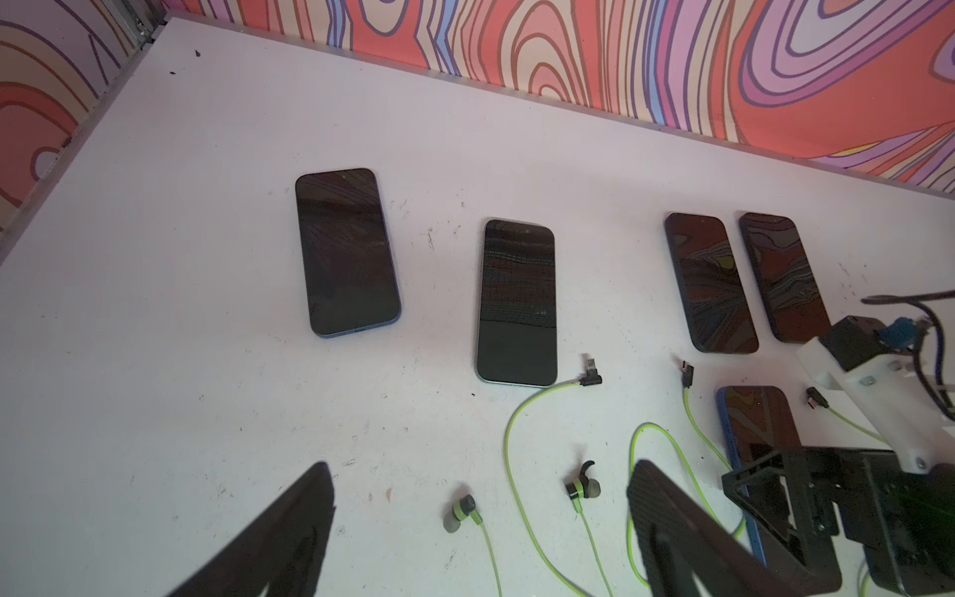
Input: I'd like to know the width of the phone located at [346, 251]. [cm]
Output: 7.2 cm.
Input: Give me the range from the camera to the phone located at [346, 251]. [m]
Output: 0.290 m.
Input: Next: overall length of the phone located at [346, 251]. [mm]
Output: 147 mm.
